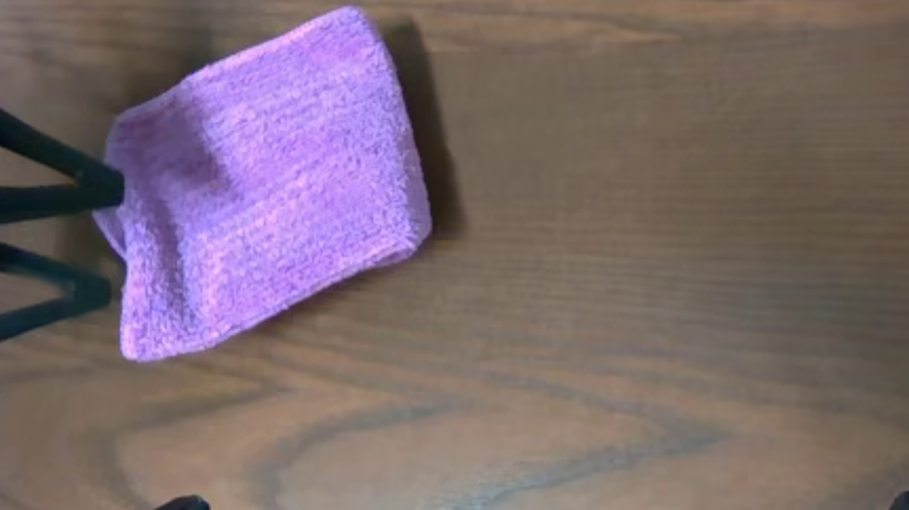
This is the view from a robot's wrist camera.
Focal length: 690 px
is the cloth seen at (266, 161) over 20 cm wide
No
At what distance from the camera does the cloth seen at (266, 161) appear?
Around 30.9 cm
